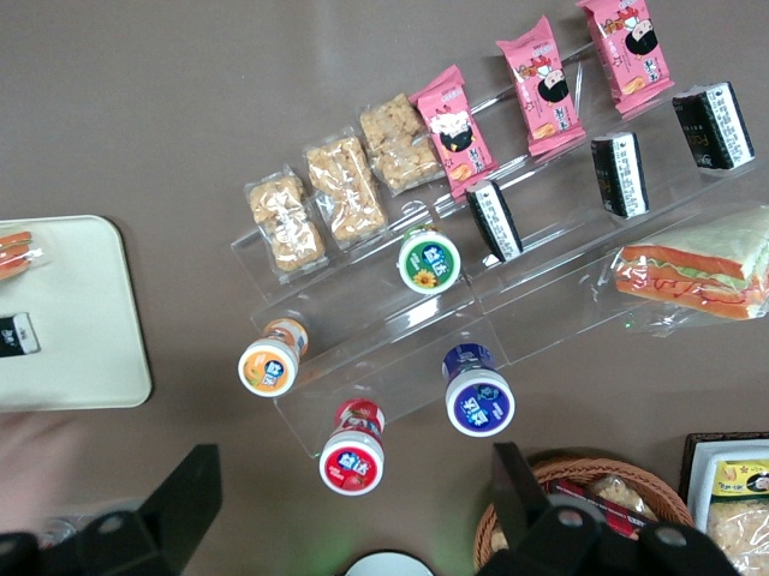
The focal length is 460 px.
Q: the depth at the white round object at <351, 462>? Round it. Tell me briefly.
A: The white round object at <351, 462> sits about 40 cm away.
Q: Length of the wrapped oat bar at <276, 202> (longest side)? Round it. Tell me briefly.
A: About 11 cm.
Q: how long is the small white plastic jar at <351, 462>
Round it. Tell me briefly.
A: It comes to about 9 cm.
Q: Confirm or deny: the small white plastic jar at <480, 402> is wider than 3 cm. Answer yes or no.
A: yes
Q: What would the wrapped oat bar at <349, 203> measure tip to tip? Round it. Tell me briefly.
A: That's around 11 cm.
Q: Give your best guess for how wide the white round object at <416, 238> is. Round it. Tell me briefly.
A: About 6 cm.
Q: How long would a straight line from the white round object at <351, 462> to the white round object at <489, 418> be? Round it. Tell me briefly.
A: 12 cm or so.
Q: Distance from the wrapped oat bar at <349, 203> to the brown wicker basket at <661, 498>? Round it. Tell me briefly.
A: About 56 cm apart.
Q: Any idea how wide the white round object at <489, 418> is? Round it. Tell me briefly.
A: That'd be about 5 cm.
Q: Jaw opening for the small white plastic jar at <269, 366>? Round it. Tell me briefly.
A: Approximately 5 cm.
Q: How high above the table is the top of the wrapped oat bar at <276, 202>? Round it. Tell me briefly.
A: It reaches 5 cm.
